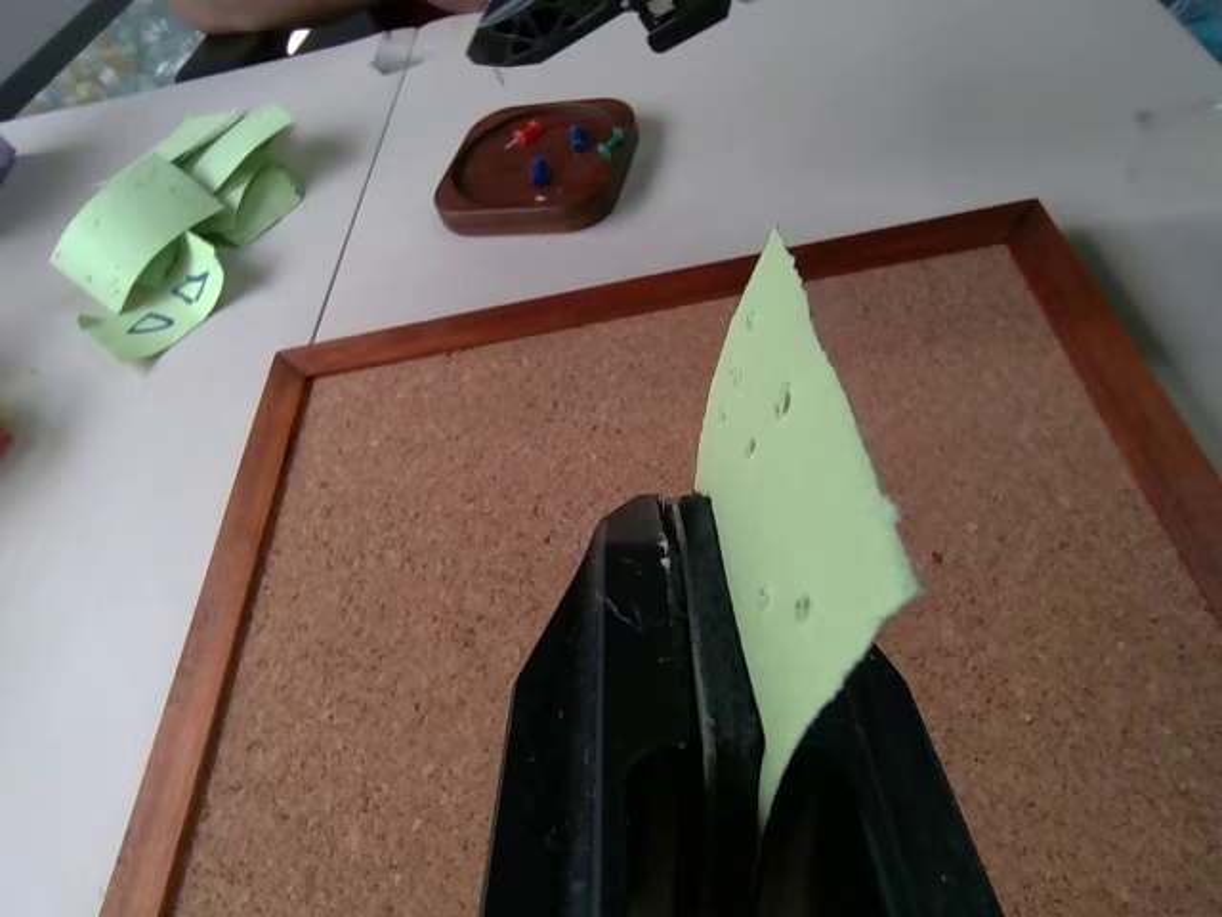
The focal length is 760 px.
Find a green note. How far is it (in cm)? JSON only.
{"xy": [167, 314], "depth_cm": 36.4}
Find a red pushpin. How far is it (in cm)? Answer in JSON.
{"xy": [524, 134], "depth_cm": 35.0}
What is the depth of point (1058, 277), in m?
0.227
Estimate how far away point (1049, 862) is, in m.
0.149
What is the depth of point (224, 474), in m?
0.276
